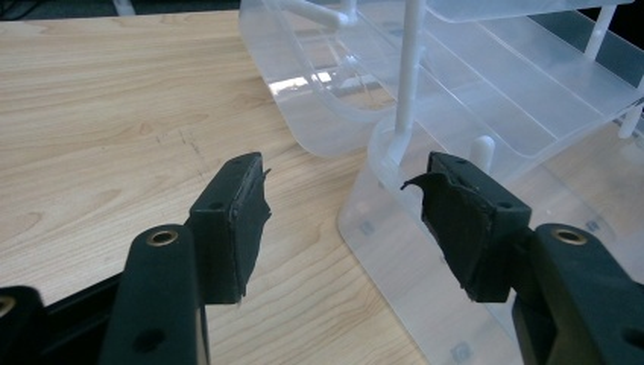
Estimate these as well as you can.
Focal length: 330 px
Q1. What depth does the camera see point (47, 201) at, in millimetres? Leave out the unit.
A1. 240

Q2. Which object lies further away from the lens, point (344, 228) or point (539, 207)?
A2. point (539, 207)

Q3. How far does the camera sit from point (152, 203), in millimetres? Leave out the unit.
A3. 259

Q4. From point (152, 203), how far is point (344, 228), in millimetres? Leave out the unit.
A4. 155

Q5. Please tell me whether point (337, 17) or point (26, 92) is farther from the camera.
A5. point (26, 92)

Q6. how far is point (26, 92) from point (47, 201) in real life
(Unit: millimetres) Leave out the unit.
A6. 126

